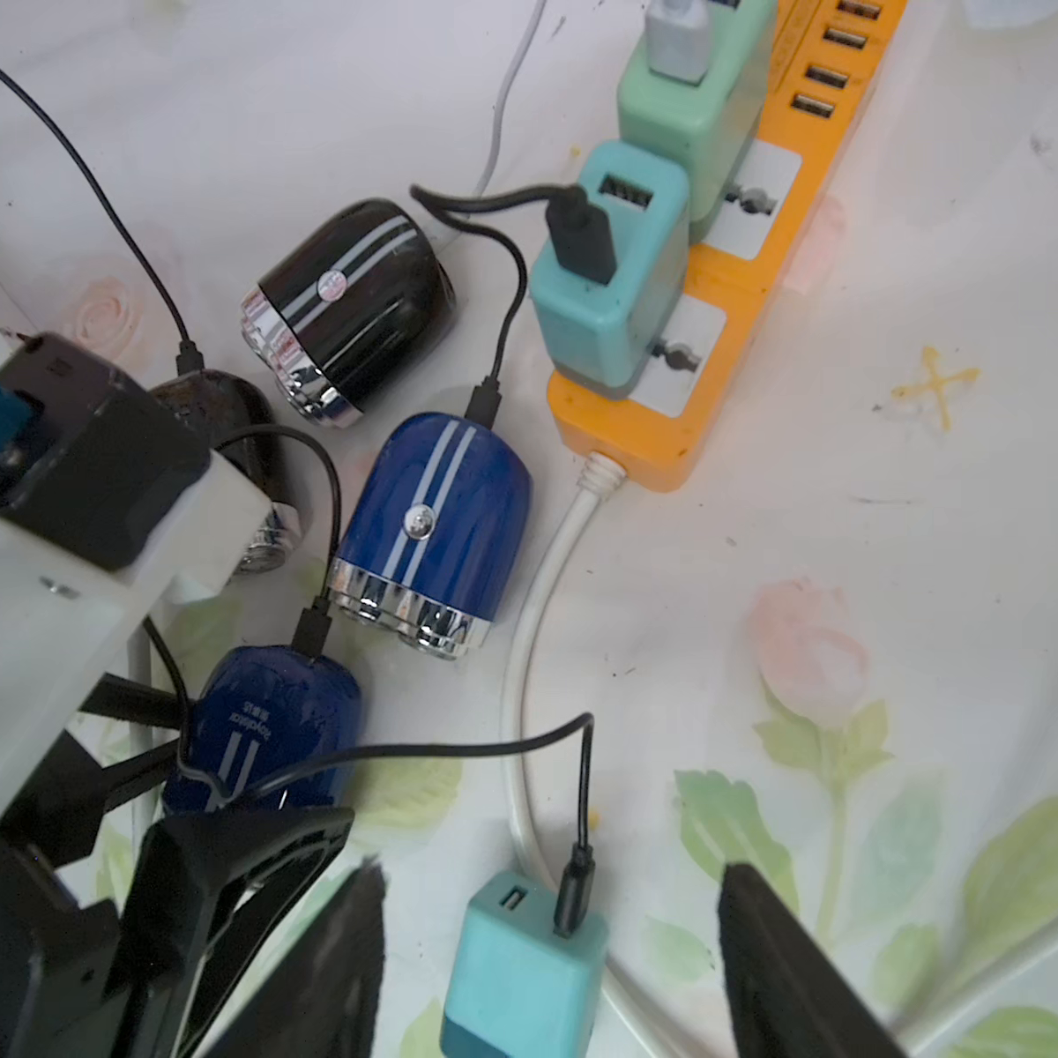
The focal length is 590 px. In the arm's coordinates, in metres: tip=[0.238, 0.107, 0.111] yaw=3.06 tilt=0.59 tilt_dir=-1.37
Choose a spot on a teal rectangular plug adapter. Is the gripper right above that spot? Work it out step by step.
Teal rectangular plug adapter: pixel (528, 975)
Where the gripper would land: (614, 751)
Error right in the picture ≈ -0.022 m
Error up in the picture ≈ -0.052 m
Picture right, in the arm's axes = (cos(yaw), sin(yaw)) = (cos(3.06), sin(3.06)) = (-0.997, 0.082)
Picture up, in the arm's axes = (-sin(yaw), cos(yaw)) = (-0.082, -0.997)
Move = error right × picture right + error up × picture up = -0.022 × (-0.997, 0.082) + (-0.052) × (-0.082, -0.997) = (0.026, 0.050) m
New position = tip + move = (0.238, 0.107) + (0.026, 0.050) = (0.264, 0.157) m
Length of the move = √(0.026² + 0.050²) = 0.056 m
Lined up (within 0.02 m)? 0.056 ≥ 0.02, so no
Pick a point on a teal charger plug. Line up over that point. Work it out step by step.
Teal charger plug: pixel (693, 122)
Where the gripper would land: (614, 751)
Error right in the picture ≈ 0.026 m
Error up in the picture ≈ 0.148 m
Picture right, in the arm's axes = (cos(yaw), sin(yaw)) = (cos(3.06), sin(3.06)) = (-0.997, 0.082)
Picture up, in the arm's axes = (-sin(yaw), cos(yaw)) = (-0.082, -0.997)
Move = error right × picture right + error up × picture up = 0.026 × (-0.997, 0.082) + 0.148 × (-0.082, -0.997) = (-0.038, -0.145) m
New position = tip + move = (0.238, 0.107) + (-0.038, -0.145) = (0.200, -0.038) m
Length of the move = √((-0.038)² + (-0.145)²) = 0.150 m
Lined up before moving (within 0.02 m)? 0.150 ≥ 0.02, so no
